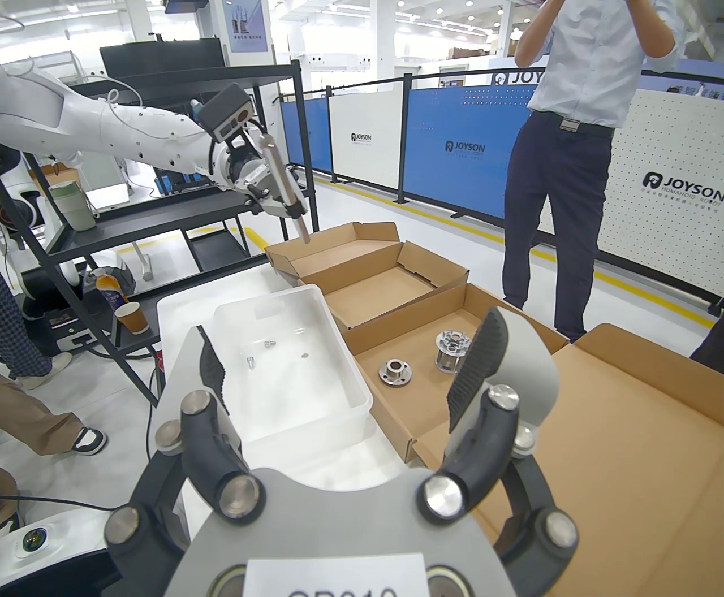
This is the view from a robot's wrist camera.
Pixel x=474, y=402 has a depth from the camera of 7.7 cm.
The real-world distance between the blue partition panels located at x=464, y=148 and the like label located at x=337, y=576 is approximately 261.8 cm.
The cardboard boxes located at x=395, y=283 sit 69.9 cm from the camera.
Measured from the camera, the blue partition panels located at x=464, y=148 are 216.4 cm away.
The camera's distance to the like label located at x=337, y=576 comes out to 4.5 cm.
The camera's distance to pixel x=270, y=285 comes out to 67.4 cm.
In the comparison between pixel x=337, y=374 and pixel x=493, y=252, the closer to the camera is pixel x=337, y=374.
